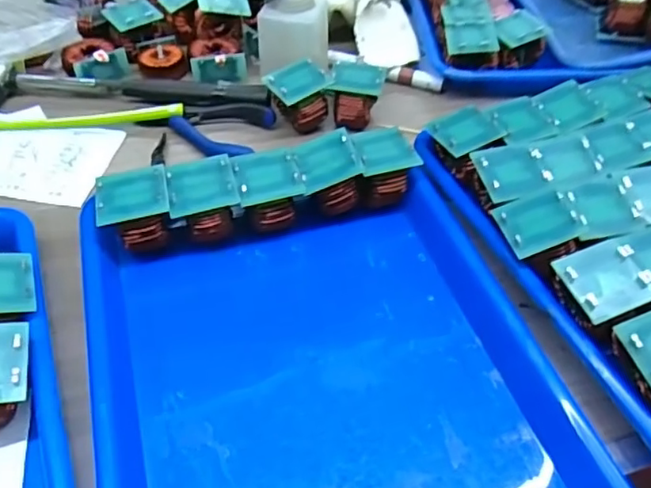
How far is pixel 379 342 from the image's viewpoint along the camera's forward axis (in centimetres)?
37.5

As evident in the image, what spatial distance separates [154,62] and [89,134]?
4.03 inches

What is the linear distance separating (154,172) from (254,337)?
0.13m

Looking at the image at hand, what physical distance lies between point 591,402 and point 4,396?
32.7cm

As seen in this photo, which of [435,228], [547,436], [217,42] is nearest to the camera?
[547,436]

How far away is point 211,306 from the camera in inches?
15.48

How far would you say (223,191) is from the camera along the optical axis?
0.41 m

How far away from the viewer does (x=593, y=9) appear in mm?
670

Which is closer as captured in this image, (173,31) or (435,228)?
(435,228)

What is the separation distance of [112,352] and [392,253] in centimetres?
20.0

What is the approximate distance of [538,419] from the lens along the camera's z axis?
0.33m

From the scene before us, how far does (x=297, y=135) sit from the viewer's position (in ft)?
1.73

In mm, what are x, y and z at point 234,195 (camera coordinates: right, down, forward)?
(-62, -33, 401)

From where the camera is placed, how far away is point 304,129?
0.53m

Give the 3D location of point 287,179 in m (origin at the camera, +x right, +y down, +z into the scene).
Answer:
(-0.027, -0.045, 0.413)

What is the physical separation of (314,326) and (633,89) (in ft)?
1.12

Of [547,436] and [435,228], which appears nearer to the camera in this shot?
[547,436]

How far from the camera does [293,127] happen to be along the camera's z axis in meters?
0.53

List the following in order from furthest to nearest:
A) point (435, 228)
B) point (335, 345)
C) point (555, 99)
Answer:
point (555, 99)
point (435, 228)
point (335, 345)

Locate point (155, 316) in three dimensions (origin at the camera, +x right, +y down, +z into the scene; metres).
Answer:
(-0.110, 0.047, 0.381)

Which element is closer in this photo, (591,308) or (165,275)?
(591,308)

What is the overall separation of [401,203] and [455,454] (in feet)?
0.63

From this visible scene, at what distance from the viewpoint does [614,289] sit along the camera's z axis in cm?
35.0
